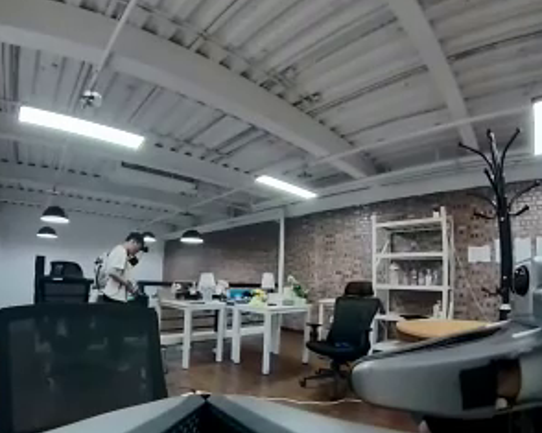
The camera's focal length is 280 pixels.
Which is nearest the camera out of the surface at (343,273) and the chair seen at (78,367)?
A: the surface at (343,273) B: the chair seen at (78,367)

B

Which is nearest the camera out of the surface at (45,157) and the surface at (10,67)?
A: the surface at (10,67) B: the surface at (45,157)

A

Which is nearest the camera out of the surface at (61,409) and the surface at (6,164)?
A: the surface at (61,409) B: the surface at (6,164)

A

Which is nearest the camera out of the surface at (303,194) and the surface at (253,111)?
A: the surface at (303,194) B: the surface at (253,111)

B

Tell me how far it is between the surface at (45,157) and the chair seen at (78,367).
A: 3.08m B: 4.55m

B

